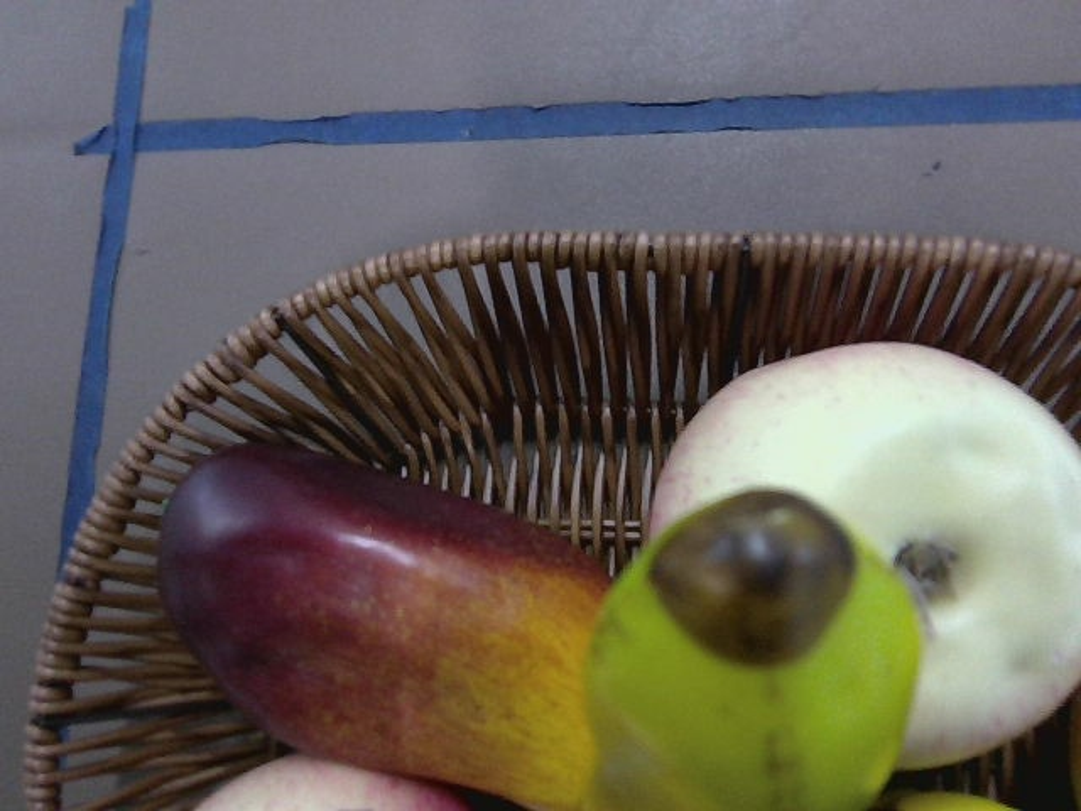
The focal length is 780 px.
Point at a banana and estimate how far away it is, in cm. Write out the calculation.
Pixel: (752, 666)
Opposite edges: (592, 650), (919, 650)
Apparent size = 919 − 592 = 327 px
Actual size ≈ 4.4 cm
Distance from the camera = focal length × actual size ÷ apparent size = 780 × 4.4 ÷ 327 = 10.5 cm
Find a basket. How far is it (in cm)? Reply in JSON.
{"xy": [524, 372], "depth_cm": 19.7}
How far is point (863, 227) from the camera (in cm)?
20.8
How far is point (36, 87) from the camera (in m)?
0.257
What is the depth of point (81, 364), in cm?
24.1
